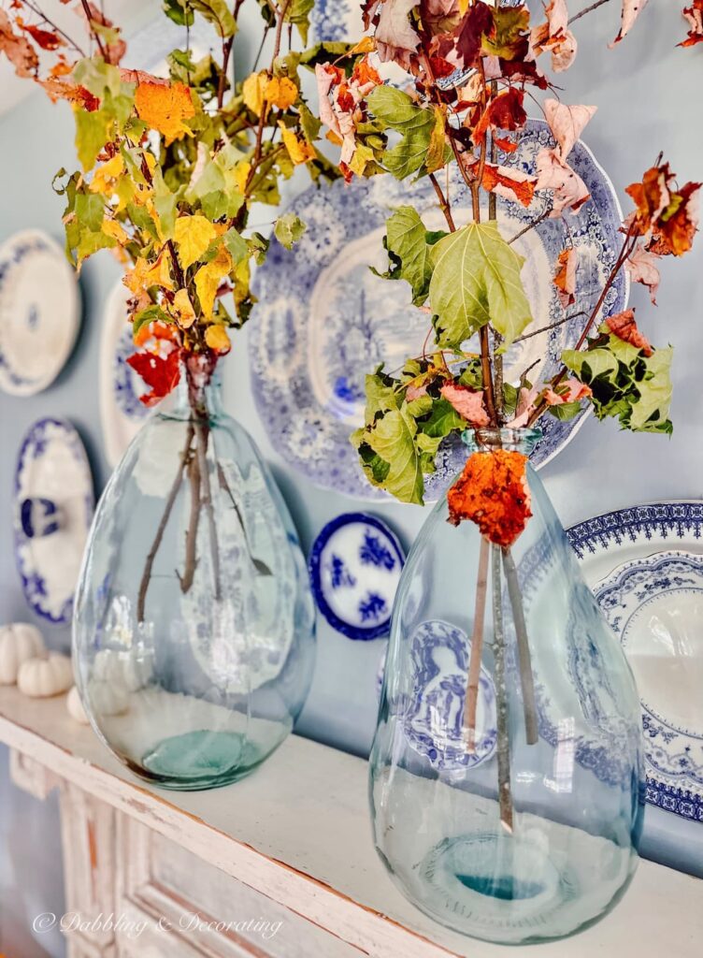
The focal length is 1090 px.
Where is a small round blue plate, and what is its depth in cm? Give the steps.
Position in the image: (356, 574)
Edge pixels: (353, 513), (360, 639)
Size in the image = sqrt((360 - 353)^2 + (639 - 513)^2) = 126 px
Physical size: about 13.3 cm
Depth = focal length * physical size / size in the image = 1090 * 13.3 / 126 = 115.1 cm
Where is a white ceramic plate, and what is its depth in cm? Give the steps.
Position in the image: (119, 380)
Edge pixels: (117, 282), (121, 457)
Size in the image = sqrt((121 - 117)^2 + (457 - 282)^2) = 175 px
Physical size: about 23.1 cm
Depth = focal length * physical size / size in the image = 1090 * 23.1 / 175 = 143.9 cm
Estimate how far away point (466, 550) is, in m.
0.864
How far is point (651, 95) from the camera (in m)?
0.940
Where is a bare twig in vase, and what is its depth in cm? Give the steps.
Position in the image: (502, 694)
Edge pixels: (496, 545), (505, 830)
Size in the image = sqrt((505 - 496)^2 + (830 - 545)^2) = 285 px
Physical size: about 21.8 cm
Depth = focal length * physical size / size in the image = 1090 * 21.8 / 285 = 83.4 cm
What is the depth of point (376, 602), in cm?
113.2
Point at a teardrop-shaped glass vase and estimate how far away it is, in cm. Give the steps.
Position in the image: (527, 741)
Edge pixels: (484, 430), (519, 940)
Size in the image = sqrt((519 - 484)^2 + (940 - 430)^2) = 511 px
Physical size: about 39.5 cm
Depth = focal length * physical size / size in the image = 1090 * 39.5 / 511 = 84.3 cm
